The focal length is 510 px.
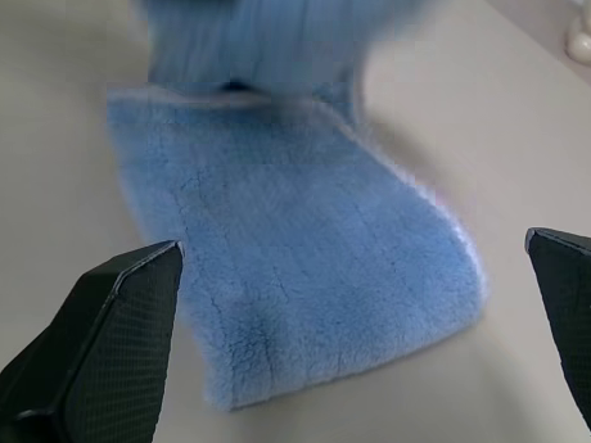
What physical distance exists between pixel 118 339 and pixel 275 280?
12.6cm

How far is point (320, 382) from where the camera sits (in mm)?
172

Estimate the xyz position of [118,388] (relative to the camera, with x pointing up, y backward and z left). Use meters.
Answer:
(-0.023, -0.070, 0.025)

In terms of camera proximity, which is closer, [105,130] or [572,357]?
[572,357]

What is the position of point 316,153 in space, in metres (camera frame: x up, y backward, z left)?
(0.035, -0.259, -0.011)

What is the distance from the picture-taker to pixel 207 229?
0.679 ft

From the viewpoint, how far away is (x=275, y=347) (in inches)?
6.92

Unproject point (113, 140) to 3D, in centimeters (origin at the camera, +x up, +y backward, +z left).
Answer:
(3.7, -23.5, 8.4)

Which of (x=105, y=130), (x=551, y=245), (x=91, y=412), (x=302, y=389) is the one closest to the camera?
(x=91, y=412)

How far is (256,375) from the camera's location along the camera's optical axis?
0.551 feet

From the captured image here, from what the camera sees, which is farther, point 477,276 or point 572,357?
point 477,276

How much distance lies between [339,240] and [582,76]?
1.280 feet

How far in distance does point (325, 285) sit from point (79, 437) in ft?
0.47

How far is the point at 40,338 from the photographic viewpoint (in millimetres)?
66

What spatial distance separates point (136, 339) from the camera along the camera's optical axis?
0.255 ft

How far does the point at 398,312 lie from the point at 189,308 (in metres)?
0.08

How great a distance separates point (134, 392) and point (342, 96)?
0.25 m

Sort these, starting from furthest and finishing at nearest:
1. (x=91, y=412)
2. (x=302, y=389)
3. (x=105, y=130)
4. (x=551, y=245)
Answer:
(x=105, y=130) → (x=302, y=389) → (x=551, y=245) → (x=91, y=412)

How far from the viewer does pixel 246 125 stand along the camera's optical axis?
261mm

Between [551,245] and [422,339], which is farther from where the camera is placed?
[422,339]

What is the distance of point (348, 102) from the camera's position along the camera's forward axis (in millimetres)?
301

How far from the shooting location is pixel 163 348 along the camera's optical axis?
3.58 inches

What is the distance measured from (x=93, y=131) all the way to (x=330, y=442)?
173 mm
